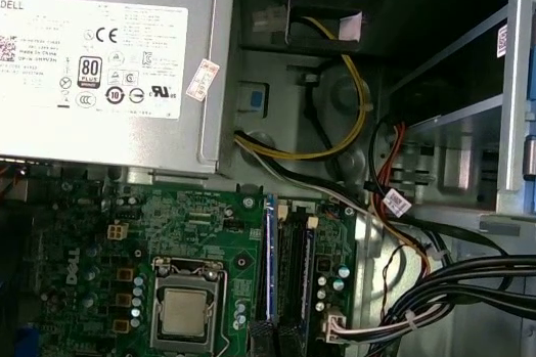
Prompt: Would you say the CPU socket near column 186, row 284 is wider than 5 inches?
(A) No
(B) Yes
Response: A

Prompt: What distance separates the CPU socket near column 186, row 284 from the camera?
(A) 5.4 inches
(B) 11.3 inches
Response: B

